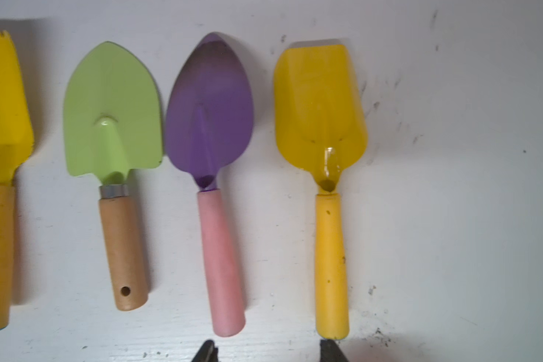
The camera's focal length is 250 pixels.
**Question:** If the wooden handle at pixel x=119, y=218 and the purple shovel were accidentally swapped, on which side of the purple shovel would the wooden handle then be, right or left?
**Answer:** Right.

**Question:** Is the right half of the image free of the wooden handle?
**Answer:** Yes.

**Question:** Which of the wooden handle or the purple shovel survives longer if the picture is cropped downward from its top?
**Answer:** The wooden handle.

